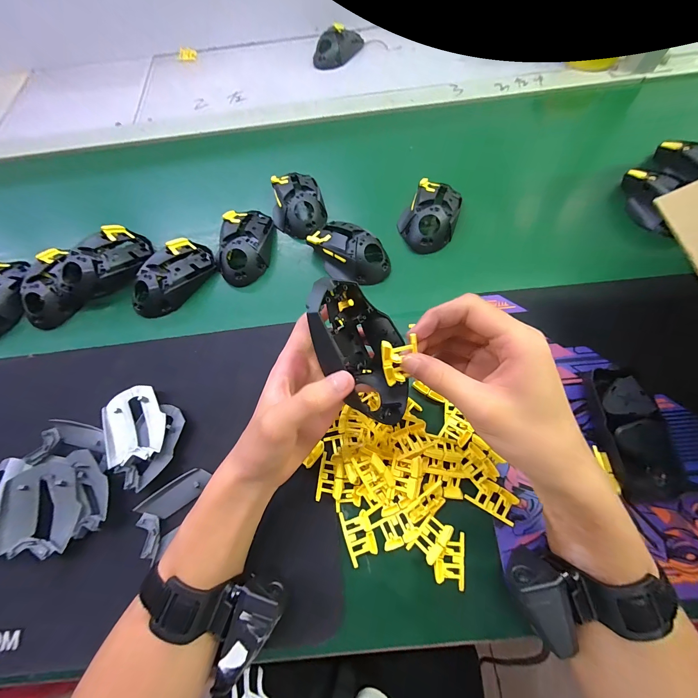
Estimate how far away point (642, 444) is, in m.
0.269
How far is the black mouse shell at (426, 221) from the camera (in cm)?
40.3
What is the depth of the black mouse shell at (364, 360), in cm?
23.3
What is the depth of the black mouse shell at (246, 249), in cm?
40.1
